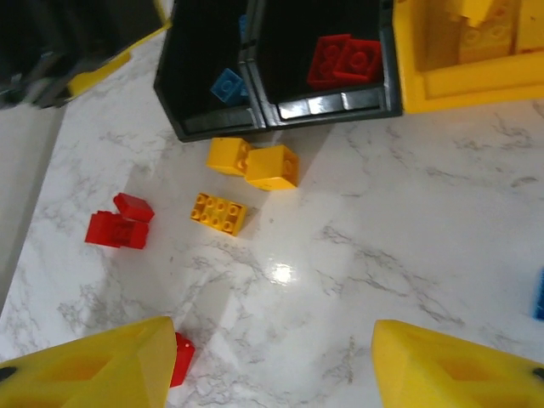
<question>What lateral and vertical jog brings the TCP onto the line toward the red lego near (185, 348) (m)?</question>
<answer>0.086 m left, 0.188 m down</answer>
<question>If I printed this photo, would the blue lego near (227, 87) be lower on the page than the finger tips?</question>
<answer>no</answer>
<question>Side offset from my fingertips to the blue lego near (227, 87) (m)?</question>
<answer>0.054 m left</answer>
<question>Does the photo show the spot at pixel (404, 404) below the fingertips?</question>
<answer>yes</answer>
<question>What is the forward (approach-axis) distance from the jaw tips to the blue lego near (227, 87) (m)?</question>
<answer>0.326 m</answer>
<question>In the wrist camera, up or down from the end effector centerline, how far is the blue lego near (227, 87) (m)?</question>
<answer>0.038 m up</answer>
